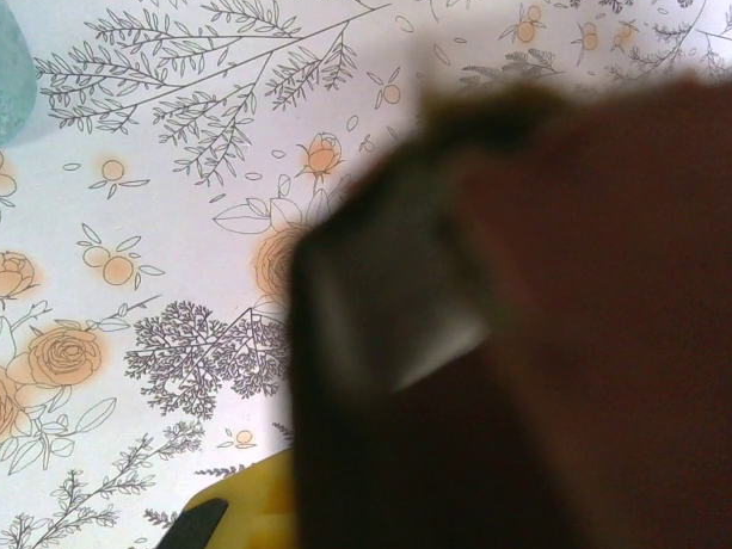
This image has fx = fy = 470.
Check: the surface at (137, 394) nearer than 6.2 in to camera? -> no
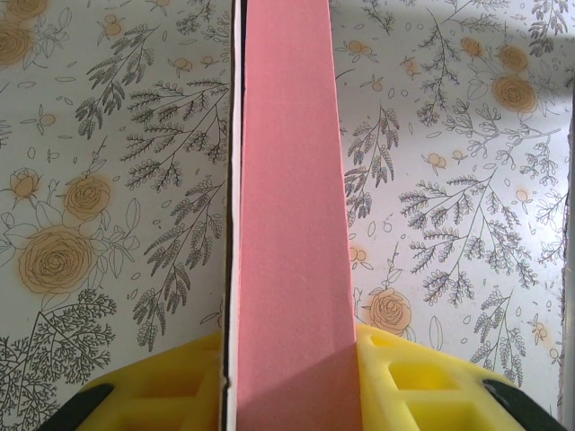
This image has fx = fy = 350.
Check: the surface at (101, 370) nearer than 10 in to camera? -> yes
